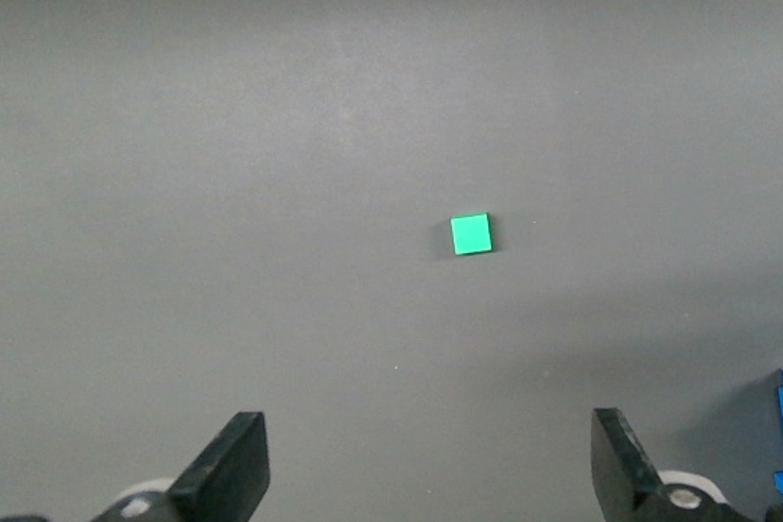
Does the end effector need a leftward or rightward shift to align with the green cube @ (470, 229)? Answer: Right
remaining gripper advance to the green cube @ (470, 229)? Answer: Around 40.4 cm
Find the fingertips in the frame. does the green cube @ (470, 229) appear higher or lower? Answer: Higher
